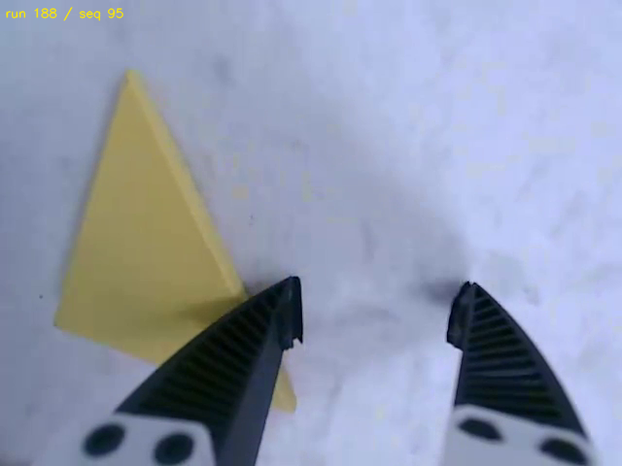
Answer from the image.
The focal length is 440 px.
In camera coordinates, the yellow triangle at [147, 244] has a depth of 12.0cm.
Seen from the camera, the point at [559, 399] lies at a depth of 8.3cm.
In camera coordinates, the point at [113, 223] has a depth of 11.8cm.
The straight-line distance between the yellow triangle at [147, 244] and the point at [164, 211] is 1.1cm.
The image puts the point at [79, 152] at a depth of 11.4cm.
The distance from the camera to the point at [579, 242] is 12.7cm.
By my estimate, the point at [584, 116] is 11.8cm from the camera.
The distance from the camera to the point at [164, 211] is 11.7cm.
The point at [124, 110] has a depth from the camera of 11.0cm.
